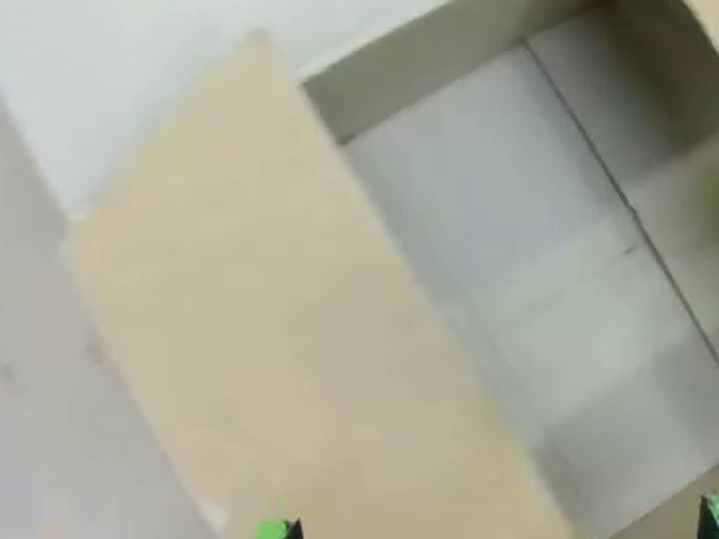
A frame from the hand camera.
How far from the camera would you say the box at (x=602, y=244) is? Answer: ~35.5 centimetres
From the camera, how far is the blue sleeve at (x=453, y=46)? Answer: blue sleeve not visible
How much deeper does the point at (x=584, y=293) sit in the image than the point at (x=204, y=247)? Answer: ~11.8 centimetres
